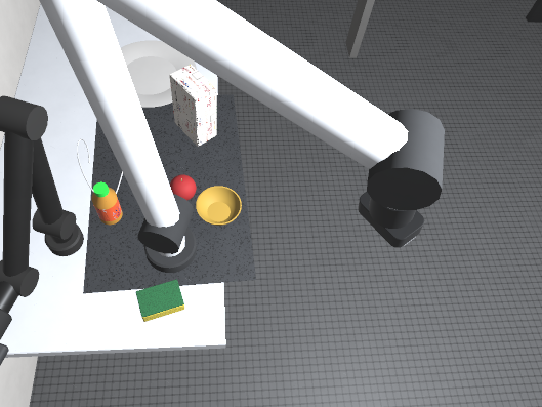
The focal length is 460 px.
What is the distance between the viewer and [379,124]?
1.764ft

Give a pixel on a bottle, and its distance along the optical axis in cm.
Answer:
[107, 204], 98.4 cm

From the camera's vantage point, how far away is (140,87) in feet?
4.18

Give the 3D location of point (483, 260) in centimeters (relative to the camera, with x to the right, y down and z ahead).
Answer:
(92.9, 25.2, 208.1)

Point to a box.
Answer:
(194, 104)

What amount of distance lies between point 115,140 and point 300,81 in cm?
31.1

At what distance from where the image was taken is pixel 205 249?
104.2cm

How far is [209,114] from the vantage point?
1.13 metres

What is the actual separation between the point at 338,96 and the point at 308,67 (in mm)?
46

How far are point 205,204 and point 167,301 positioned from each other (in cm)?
25.9

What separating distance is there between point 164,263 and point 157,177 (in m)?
0.27

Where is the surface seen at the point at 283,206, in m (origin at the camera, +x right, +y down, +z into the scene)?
(0.055, 0.014, 2.125)

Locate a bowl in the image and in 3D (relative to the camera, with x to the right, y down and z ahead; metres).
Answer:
(218, 205), at (-0.125, 0.005, 1.101)

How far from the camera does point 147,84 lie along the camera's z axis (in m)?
1.28

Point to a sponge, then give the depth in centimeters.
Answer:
(160, 300), 93.3 centimeters

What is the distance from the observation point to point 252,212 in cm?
209.2

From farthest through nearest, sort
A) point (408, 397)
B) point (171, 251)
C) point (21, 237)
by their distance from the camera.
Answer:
point (408, 397) > point (171, 251) > point (21, 237)

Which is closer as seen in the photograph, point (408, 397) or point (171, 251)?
point (171, 251)

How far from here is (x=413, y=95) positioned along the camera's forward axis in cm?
258.3

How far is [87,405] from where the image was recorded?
63.34 inches

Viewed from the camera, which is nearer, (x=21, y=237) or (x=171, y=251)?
(x=21, y=237)
